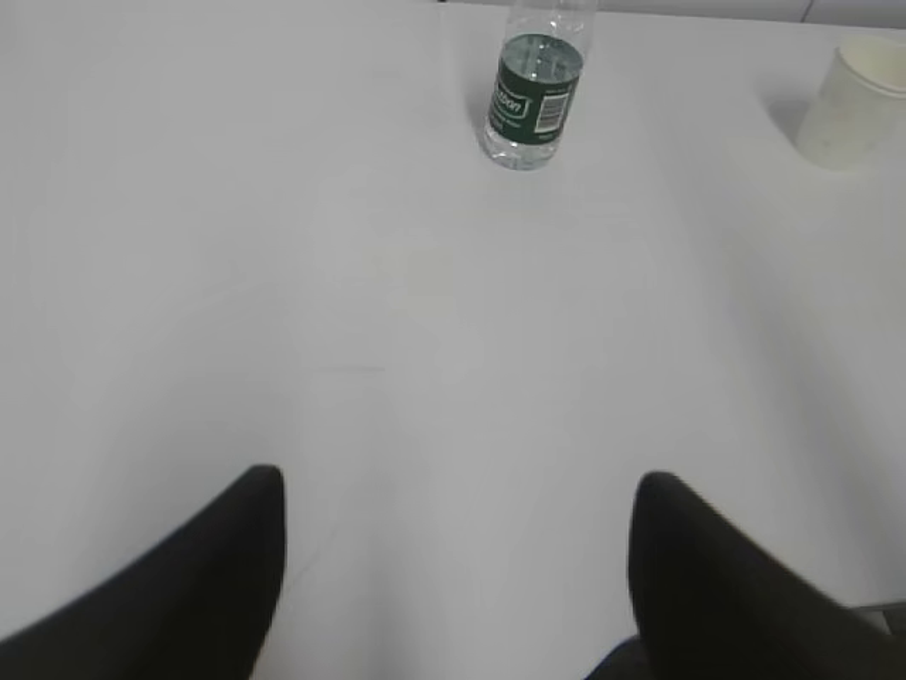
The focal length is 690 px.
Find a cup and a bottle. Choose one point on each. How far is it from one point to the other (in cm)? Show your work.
Cup: pixel (854, 101), depth ≈ 53.0 cm
Bottle: pixel (537, 89), depth ≈ 47.4 cm
Offset in the image plane ≈ 24.6 cm
Depth offset = 53.0 - 47.4 = 5.6 cm
Distance = √(offset in the image plane² + depth offset²) = √(24.6² + 5.6²) = 25.2 cm
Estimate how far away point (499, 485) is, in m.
0.368
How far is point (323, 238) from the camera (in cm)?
46.4
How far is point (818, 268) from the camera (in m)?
0.494
